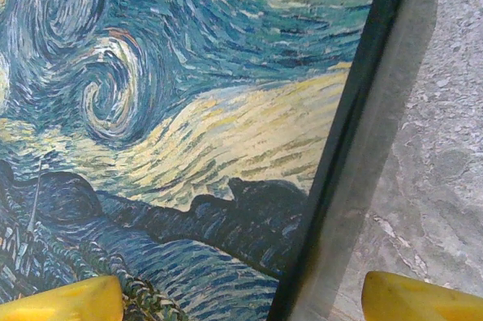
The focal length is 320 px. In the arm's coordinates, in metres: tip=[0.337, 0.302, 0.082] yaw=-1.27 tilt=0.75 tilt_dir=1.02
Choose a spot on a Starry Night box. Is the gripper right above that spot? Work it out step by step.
Starry Night box: at (166, 137)
Where the gripper would land: (243, 289)
Error right in the image ≈ -0.010 m
Error up in the image ≈ 0.044 m
Image right, in the arm's axes = (cos(yaw), sin(yaw)) = (cos(-1.27), sin(-1.27)) = (0.296, -0.955)
Image up, in the arm's axes = (-sin(yaw), cos(yaw)) = (0.955, 0.296)
Move = error right * image right + error up * image up = -0.010 * (0.296, -0.955) + 0.044 * (0.955, 0.296) = (0.039, 0.023) m
New position = tip + move = (0.337, 0.302) + (0.039, 0.023) = (0.376, 0.325) m
Distance to move = sqrt(0.039^2 + 0.023^2) = 0.045 m
Lined up (within 0.02 m)? 0.045 >= 0.02, so no
